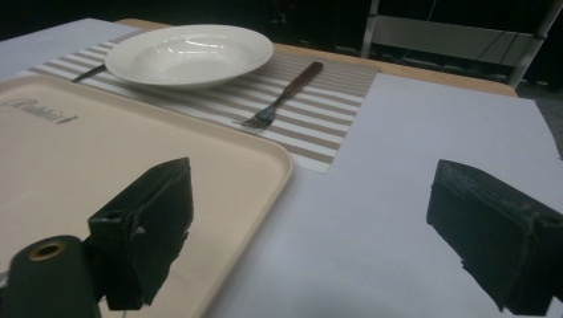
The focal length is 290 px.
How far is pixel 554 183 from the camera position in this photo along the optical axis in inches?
9.73

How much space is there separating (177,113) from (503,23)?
1.874 m

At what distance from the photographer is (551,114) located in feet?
5.015

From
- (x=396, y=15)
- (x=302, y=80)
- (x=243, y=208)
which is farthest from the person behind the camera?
(x=396, y=15)

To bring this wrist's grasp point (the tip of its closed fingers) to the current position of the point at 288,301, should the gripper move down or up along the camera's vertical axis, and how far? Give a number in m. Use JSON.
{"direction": "down", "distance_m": 0.078}

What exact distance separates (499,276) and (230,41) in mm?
439

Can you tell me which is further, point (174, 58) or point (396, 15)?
point (396, 15)

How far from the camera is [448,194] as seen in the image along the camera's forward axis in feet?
0.273

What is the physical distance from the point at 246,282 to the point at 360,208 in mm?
102

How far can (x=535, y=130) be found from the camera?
0.308m

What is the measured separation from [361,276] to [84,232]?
0.191 m

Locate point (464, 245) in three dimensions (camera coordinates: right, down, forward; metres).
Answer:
(0.050, 0.024, 0.079)

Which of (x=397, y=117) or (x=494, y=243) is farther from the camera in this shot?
(x=397, y=117)

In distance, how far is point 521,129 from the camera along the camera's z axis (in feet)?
1.014

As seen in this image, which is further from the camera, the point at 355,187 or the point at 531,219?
the point at 355,187

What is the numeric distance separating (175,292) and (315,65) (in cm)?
33.7

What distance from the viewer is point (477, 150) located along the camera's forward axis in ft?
0.919

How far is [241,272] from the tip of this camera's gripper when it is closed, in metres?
0.102

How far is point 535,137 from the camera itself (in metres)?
0.298

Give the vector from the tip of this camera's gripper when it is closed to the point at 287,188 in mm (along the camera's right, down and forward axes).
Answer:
(-4, 18, 126)

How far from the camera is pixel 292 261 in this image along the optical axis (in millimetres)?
189

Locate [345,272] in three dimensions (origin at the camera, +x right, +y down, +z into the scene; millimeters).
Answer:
(41, 73, 184)

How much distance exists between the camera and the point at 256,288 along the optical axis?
0.575ft

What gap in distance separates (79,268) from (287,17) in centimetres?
209.8

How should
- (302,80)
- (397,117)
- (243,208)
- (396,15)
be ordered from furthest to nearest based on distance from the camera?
(396,15)
(302,80)
(397,117)
(243,208)

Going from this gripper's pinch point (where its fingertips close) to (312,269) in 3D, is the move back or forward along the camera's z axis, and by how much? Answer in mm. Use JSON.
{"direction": "forward", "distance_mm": 72}

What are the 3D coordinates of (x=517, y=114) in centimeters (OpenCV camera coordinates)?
(27.4, -5.1, 33.2)
